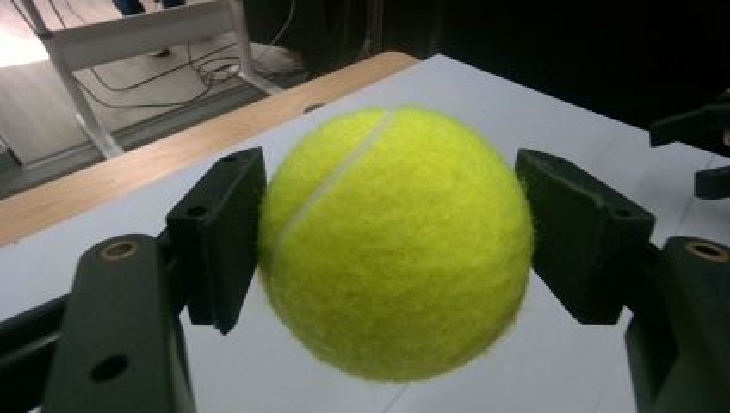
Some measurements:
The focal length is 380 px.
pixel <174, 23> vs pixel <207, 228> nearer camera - Pixel <207, 228>
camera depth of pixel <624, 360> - 252 mm
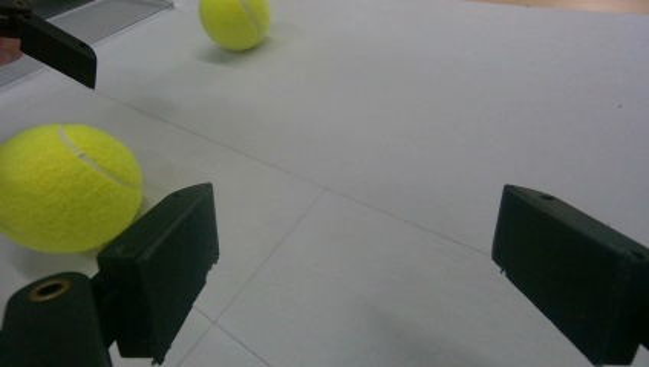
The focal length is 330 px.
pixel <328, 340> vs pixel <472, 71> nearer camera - Pixel <328, 340>
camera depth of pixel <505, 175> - 190 mm
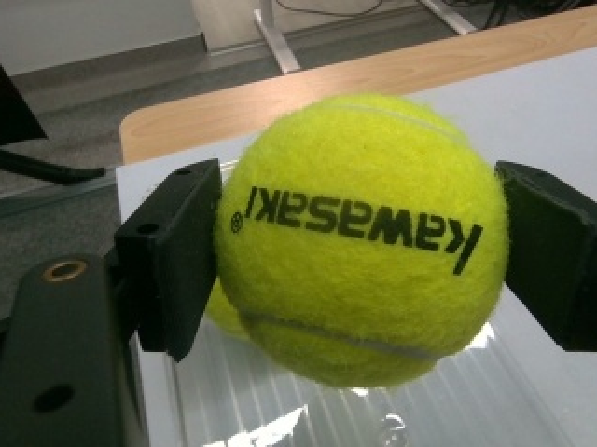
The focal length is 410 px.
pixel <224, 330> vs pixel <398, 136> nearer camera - Pixel <398, 136>
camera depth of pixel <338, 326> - 84 mm
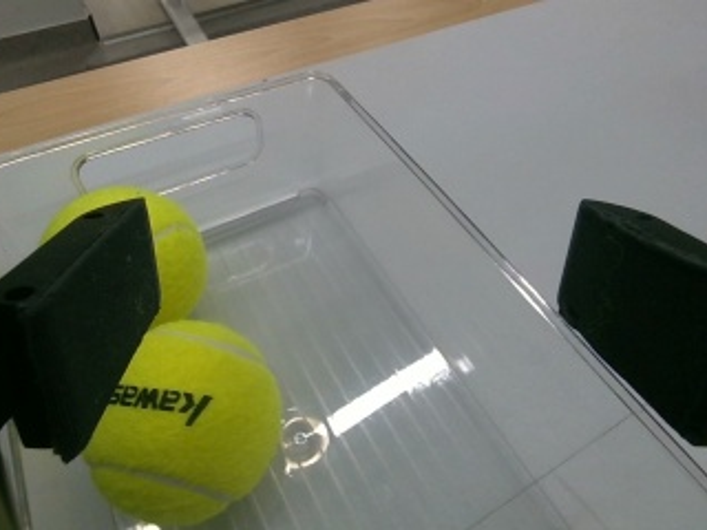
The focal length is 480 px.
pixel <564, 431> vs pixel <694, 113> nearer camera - Pixel <564, 431>
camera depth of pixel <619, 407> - 218 mm
